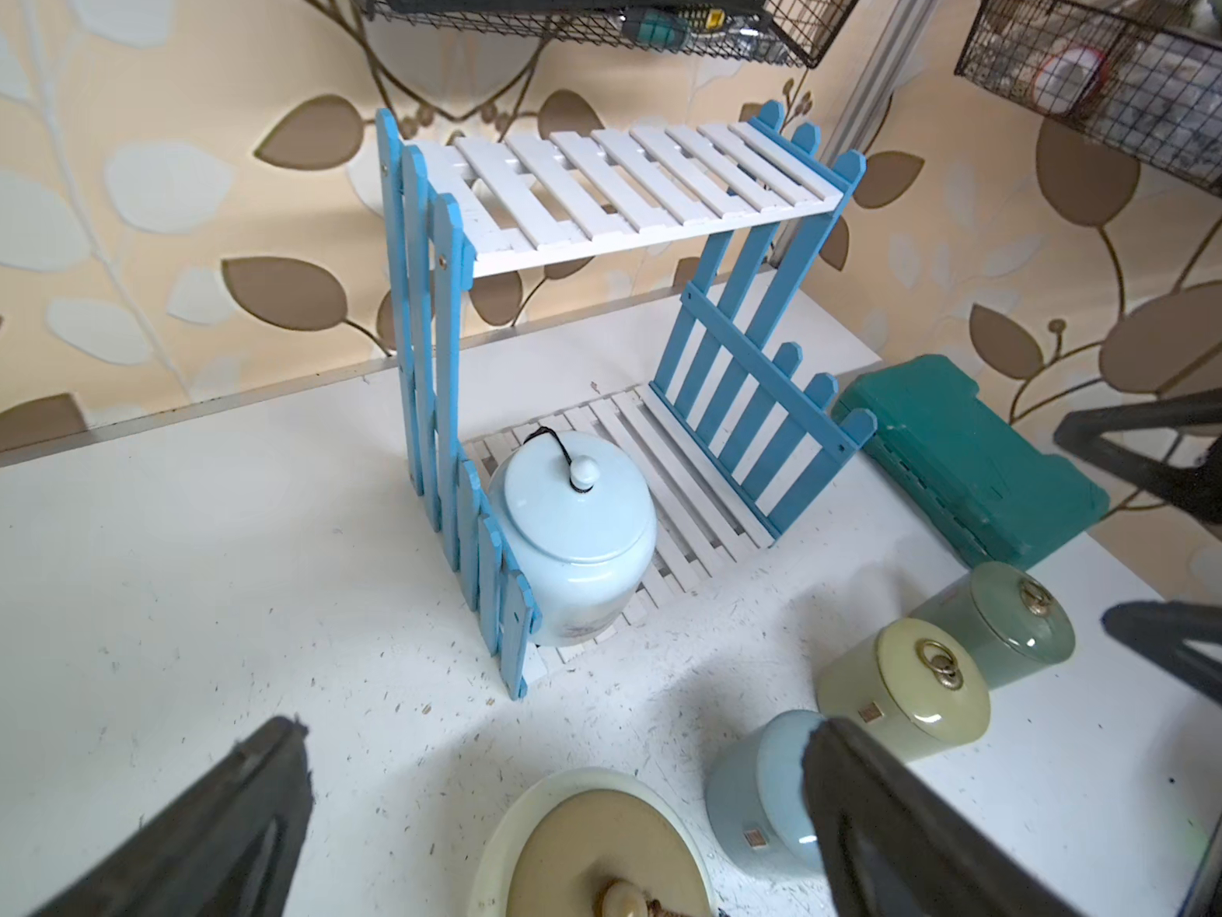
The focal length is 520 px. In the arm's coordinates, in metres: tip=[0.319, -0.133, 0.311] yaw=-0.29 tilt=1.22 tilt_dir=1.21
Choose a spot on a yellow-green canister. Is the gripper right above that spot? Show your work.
Yellow-green canister: at (908, 685)
Going straight down, the gripper lands at: (486, 876)
Error right in the image ≈ 0.275 m
Error up in the image ≈ 0.099 m
Image right, in the arm's axes = (cos(yaw), sin(yaw)) = (cos(-0.29), sin(-0.29)) = (0.958, -0.286)
Image up, in the arm's axes = (-sin(yaw), cos(yaw)) = (0.286, 0.958)
Move = error right × image right + error up × image up = 0.275 × (0.958, -0.286) + 0.099 × (0.286, 0.958) = (0.292, 0.016) m
New position = tip + move = (0.319, -0.133) + (0.292, 0.016) = (0.611, -0.117) m
Length of the move = √(0.292² + 0.016²) = 0.292 m
Lined up (within 0.02 m)? 0.292 ≥ 0.02, so no
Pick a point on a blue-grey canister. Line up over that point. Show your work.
Blue-grey canister: at (758, 808)
Going straight down, the gripper lands at: (486, 876)
Error right in the image ≈ 0.155 m
Error up in the image ≈ 0.032 m
Image right, in the arm's axes = (cos(yaw), sin(yaw)) = (cos(-0.29), sin(-0.29)) = (0.958, -0.286)
Image up, in the arm's axes = (-sin(yaw), cos(yaw)) = (0.286, 0.958)
Move = error right × image right + error up × image up = 0.155 × (0.958, -0.286) + 0.032 × (0.286, 0.958) = (0.158, -0.014) m
New position = tip + move = (0.319, -0.133) + (0.158, -0.014) = (0.477, -0.147) m
Length of the move = √(0.158² + (-0.014)²) = 0.159 m
Lined up before moving (within 0.02 m)? 0.159 ≥ 0.02, so no
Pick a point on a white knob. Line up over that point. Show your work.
White knob: at (581, 471)
Going straight down, the gripper lands at: (486, 876)
Error right in the image ≈ 0.038 m
Error up in the image ≈ 0.183 m
Image right, in the arm's axes = (cos(yaw), sin(yaw)) = (cos(-0.29), sin(-0.29)) = (0.958, -0.286)
Image up, in the arm's axes = (-sin(yaw), cos(yaw)) = (0.286, 0.958)
Move = error right × image right + error up × image up = 0.038 × (0.958, -0.286) + 0.183 × (0.286, 0.958) = (0.089, 0.164) m
New position = tip + move = (0.319, -0.133) + (0.089, 0.164) = (0.408, 0.031) m
Length of the move = √(0.089² + 0.164²) = 0.187 m
Lined up before moving (within 0.02 m)? 0.187 ≥ 0.02, so no
